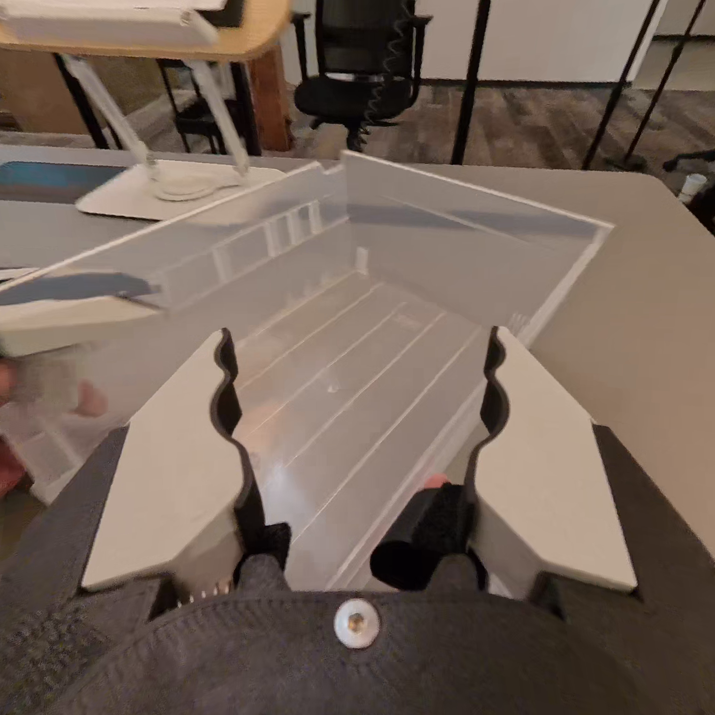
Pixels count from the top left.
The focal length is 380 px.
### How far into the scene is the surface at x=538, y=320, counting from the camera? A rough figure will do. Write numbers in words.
seventeen centimetres

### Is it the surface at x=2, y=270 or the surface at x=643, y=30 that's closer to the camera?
the surface at x=2, y=270

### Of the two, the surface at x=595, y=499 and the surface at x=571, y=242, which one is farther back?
the surface at x=571, y=242

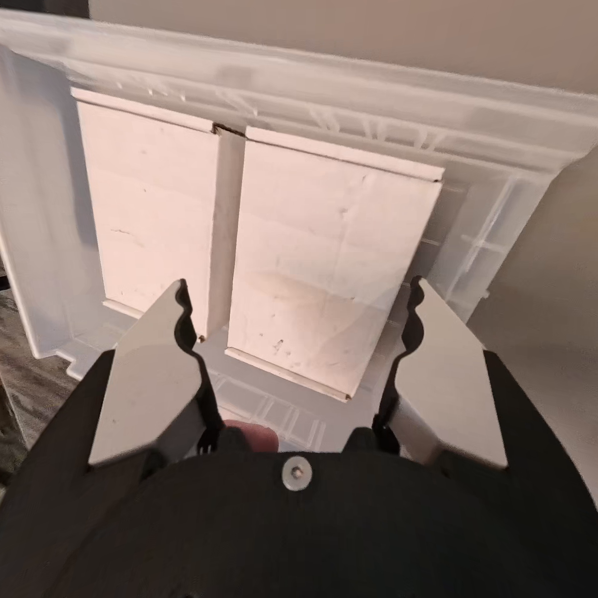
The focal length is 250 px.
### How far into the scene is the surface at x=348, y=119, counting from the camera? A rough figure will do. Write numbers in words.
eleven centimetres

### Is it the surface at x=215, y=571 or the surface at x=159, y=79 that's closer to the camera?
the surface at x=215, y=571

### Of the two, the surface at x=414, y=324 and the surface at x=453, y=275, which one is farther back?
the surface at x=453, y=275

